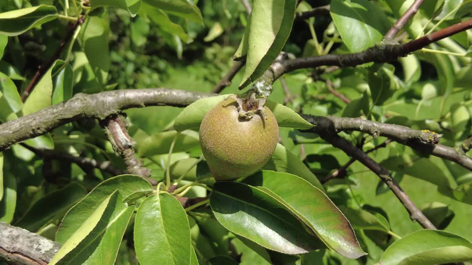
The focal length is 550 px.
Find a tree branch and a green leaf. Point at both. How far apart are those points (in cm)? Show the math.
Tree branch: pixel (381, 175), depth ≈ 34.1 cm
Green leaf: pixel (210, 102), depth ≈ 28.8 cm
Offset in the image plane ≈ 11.1 cm
Depth offset = 34.1 - 28.8 = 5.3 cm
Total distance = sqrt(offset in the image plane^2 + depth offset^2) = sqrt(11.1^2 + 5.3^2) = 12.3 cm
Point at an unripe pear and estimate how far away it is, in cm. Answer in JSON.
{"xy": [238, 137], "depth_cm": 26.3}
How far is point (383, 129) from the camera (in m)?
0.328
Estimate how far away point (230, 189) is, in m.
0.284
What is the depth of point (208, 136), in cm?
27.0
